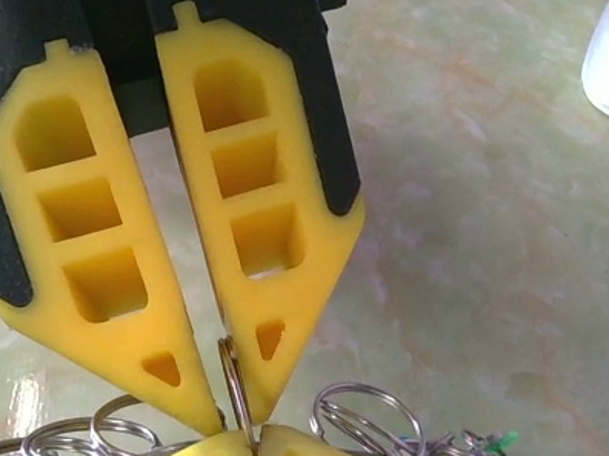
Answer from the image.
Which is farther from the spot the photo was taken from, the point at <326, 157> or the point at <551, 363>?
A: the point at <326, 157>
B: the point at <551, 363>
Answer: B
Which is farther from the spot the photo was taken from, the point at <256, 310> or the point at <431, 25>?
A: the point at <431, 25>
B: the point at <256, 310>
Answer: A
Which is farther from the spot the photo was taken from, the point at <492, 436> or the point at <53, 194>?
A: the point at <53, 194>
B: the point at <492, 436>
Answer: B
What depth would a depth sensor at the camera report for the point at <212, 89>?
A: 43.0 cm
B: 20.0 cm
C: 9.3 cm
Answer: C
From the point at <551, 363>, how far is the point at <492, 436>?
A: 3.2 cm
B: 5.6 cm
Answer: B
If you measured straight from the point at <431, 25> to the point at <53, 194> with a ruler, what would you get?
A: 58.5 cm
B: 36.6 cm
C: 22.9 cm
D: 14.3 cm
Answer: B
